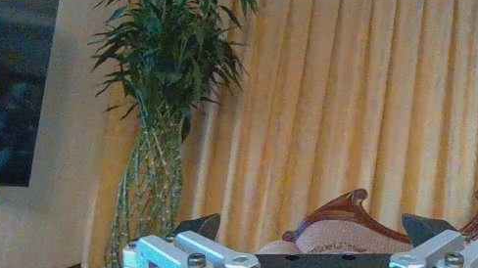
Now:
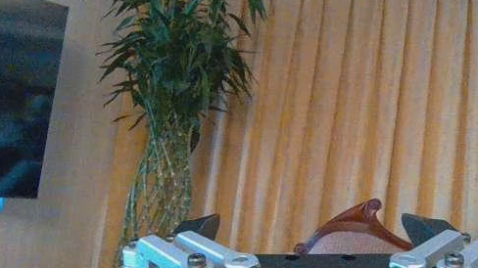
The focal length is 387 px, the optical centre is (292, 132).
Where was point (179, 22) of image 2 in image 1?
[171, 14]
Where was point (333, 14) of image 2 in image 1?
[323, 7]
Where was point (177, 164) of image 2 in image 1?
[169, 154]
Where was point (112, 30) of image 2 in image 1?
[103, 21]
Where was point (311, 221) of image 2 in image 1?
[300, 210]
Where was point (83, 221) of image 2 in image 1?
[74, 209]
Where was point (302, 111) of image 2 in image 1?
[291, 103]
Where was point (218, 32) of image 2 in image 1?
[210, 24]
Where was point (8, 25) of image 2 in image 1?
out of view
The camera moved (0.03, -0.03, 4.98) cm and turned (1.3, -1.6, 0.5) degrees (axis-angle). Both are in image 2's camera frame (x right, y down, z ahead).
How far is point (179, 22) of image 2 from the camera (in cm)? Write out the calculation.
In image 1: (171, 14)
Lens distortion: small
Corrected for the turn = (171, 14) rotated by (-1.3, 1.6, -0.5) degrees = (183, 25)
Parallax in x = 183 − 179 = 4 px, too small to triangulate
Depth ≈ 177.8 cm
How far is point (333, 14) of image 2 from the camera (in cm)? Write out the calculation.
In image 1: (323, 7)
Lens distortion: small
Corrected for the turn = (323, 7) rotated by (-1.3, 1.6, -0.5) degrees = (333, 16)
Parallax in y = 16 − 14 = 2 px, too small to triangulate
Depth ≈ 246.5 cm
